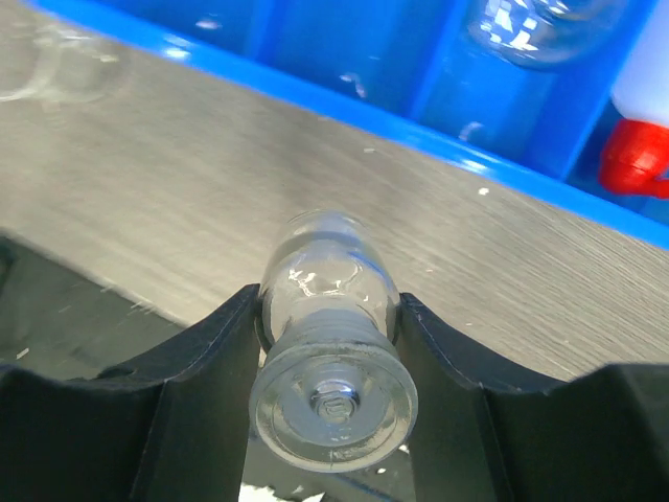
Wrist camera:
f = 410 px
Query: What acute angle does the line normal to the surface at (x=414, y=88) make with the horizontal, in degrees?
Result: 88°
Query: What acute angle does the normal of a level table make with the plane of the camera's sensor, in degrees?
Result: 72°
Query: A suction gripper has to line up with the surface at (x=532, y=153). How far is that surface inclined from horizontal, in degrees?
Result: 89°
